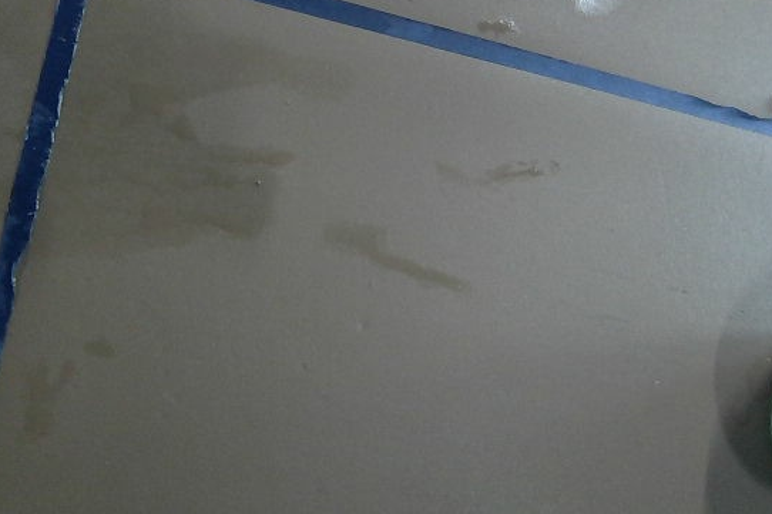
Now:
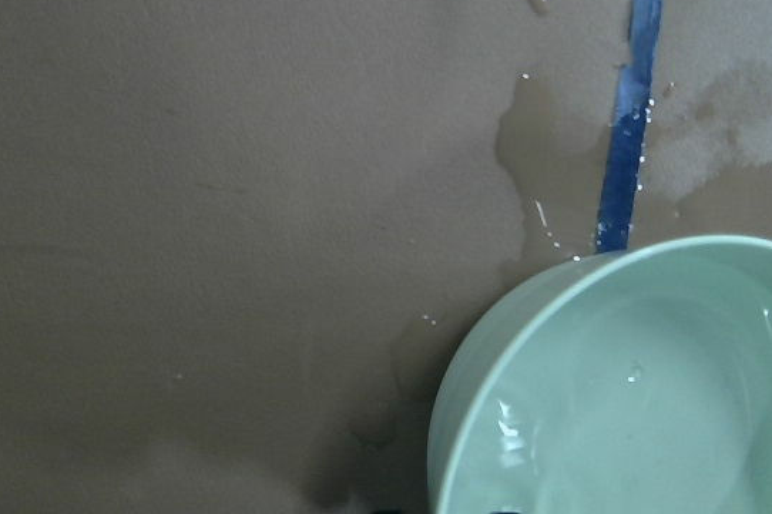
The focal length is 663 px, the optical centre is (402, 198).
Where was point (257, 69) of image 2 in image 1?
[692, 234]
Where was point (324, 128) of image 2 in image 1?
[718, 262]
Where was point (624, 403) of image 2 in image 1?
out of view
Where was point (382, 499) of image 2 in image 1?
[744, 452]
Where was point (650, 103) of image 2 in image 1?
out of view
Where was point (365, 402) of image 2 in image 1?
[736, 400]
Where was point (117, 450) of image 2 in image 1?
[634, 417]
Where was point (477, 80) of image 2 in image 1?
out of view
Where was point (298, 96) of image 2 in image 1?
[708, 246]
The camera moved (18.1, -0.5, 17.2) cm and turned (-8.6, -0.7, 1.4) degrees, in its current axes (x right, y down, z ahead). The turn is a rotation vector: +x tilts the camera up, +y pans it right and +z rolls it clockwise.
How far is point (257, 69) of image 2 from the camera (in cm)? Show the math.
Same point in image 1: (692, 234)
Lens distortion: small
Corrected for the turn = (692, 234) rotated by (8.6, 0.7, -1.4) degrees = (702, 127)
Disparity in x = 702 - 257 = 445 px
Pixels from centre = 702 - 402 = 300 px
Depth = (focal length * move right - pixels from centre * move ahead) / disparity = (663 * 18.1 - 300 * 17.2) / 445 = (12000.3 - 5160) / 445 = 6840.3 / 445 = 15.4 cm
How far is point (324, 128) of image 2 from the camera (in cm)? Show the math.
Same point in image 1: (718, 262)
Lens distortion: small
Corrected for the turn = (718, 262) rotated by (8.6, 0.7, -1.4) degrees = (728, 154)
Disparity in x = 728 - 324 = 404 px
Pixels from centre = 728 - 402 = 326 px
Depth = (focal length * move right - pixels from centre * move ahead) / disparity = (663 * 18.1 - 326 * 17.2) / 404 = (12000.3 - 5607.2) / 404 = 6393.1 / 404 = 15.8 cm
